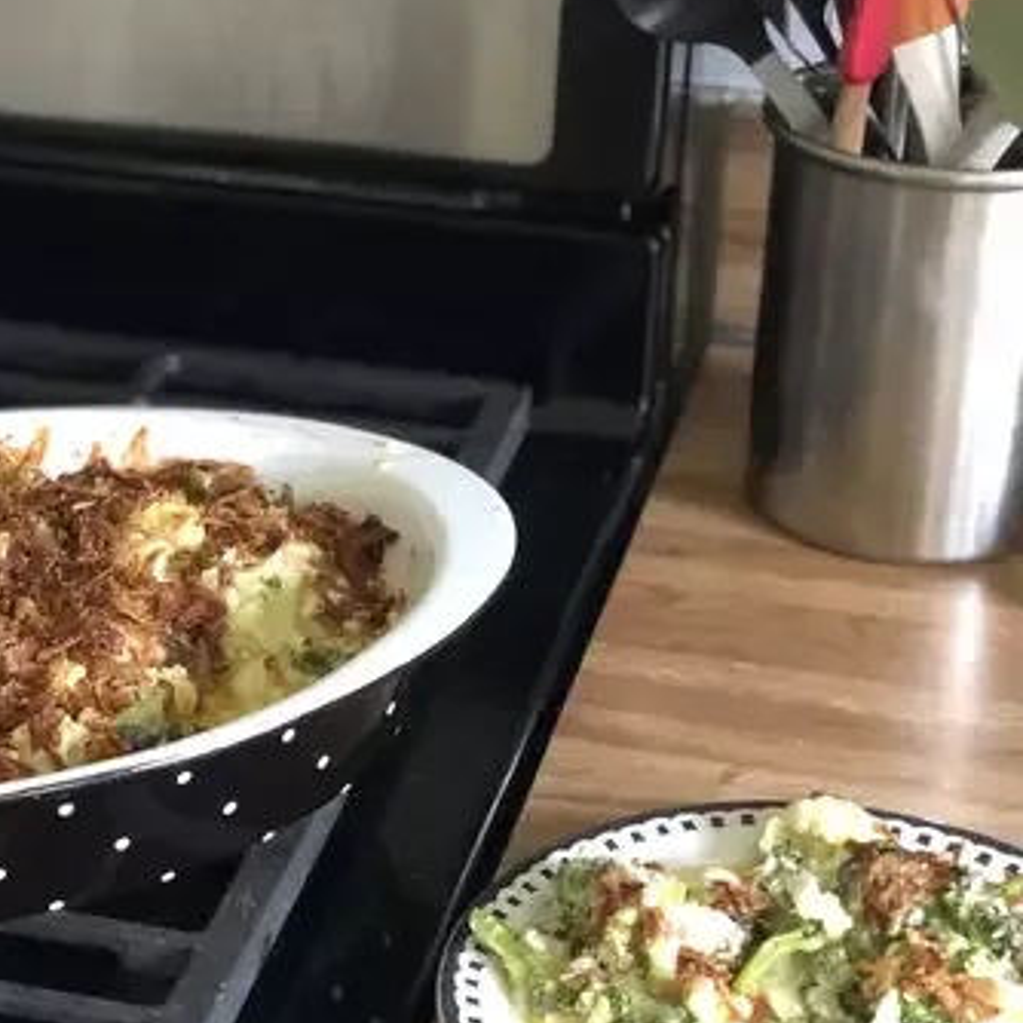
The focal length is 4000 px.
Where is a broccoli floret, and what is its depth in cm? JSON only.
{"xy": [519, 963], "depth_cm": 116.8}
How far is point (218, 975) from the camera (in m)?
1.169
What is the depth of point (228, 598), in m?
1.298
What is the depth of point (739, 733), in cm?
133.9
